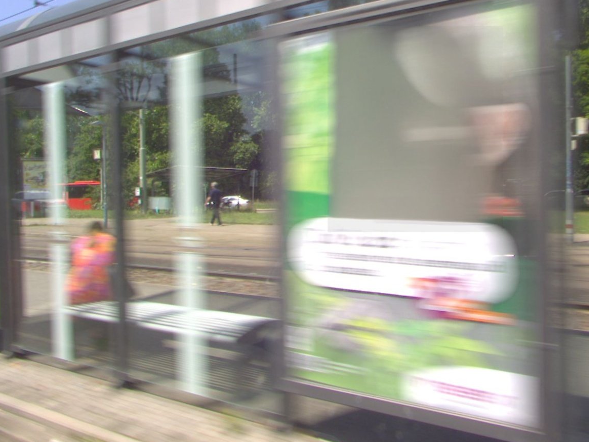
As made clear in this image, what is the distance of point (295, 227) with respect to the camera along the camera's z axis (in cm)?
260

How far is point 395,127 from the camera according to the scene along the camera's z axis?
2281mm

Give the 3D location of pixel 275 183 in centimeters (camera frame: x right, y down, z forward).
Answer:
(-10, -19, 268)

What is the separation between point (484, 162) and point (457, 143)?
15 centimetres

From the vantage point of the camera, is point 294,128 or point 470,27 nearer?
point 470,27

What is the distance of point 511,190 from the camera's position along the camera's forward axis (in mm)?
1981

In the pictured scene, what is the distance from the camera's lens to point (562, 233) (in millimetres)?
1891

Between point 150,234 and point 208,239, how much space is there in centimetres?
334

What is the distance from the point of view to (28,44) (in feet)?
13.1

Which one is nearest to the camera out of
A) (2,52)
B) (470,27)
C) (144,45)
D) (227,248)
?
(470,27)

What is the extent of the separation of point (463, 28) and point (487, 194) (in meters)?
0.69

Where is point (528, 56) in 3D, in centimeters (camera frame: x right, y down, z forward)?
(93, -63, 190)

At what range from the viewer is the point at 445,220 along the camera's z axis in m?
2.17

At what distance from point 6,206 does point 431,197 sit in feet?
11.8

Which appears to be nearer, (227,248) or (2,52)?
(2,52)

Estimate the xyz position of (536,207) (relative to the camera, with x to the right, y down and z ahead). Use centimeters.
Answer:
(96, -5, 192)

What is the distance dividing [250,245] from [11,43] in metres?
10.5

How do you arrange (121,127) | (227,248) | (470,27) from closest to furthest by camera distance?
(470,27) < (121,127) < (227,248)

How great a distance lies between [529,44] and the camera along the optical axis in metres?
1.89

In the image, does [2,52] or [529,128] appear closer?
[529,128]

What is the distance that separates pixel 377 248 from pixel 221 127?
60842 mm

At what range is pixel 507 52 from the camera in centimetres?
200

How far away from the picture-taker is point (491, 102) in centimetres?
201
